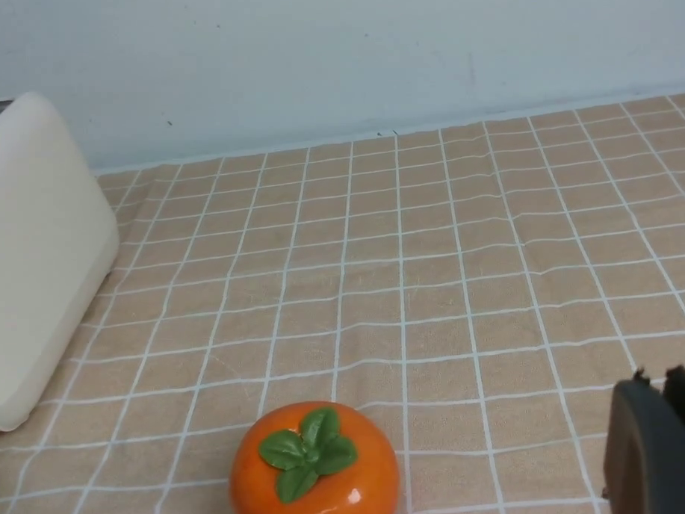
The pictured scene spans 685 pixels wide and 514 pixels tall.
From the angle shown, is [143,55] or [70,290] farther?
[143,55]

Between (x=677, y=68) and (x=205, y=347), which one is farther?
(x=677, y=68)

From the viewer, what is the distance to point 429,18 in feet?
2.209

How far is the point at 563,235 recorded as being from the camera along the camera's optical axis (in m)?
0.532

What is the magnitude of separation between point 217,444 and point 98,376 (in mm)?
130

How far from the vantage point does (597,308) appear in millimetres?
456

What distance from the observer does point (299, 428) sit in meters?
0.351

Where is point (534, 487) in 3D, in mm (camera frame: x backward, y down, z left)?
(-355, 123, -102)

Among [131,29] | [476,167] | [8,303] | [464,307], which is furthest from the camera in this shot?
[131,29]

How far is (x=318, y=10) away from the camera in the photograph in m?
0.675

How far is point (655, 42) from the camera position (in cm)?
67.4

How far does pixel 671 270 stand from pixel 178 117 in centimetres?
52.5

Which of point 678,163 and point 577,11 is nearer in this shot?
point 678,163

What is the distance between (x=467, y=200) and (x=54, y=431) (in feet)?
1.221

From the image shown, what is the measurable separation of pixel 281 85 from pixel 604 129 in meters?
0.335

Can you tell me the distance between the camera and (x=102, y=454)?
1.457ft

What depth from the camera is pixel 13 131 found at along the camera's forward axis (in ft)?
1.571

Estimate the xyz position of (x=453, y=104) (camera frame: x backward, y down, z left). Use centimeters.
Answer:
(-72.9, -16.5, -12.0)

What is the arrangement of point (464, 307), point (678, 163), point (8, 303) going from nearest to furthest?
point (8, 303) < point (464, 307) < point (678, 163)

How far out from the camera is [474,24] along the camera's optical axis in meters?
0.674

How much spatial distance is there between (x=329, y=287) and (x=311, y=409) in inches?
7.43

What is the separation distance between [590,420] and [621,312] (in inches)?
3.89

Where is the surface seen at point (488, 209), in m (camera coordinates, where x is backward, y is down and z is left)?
(-0.585, -0.042, -0.128)
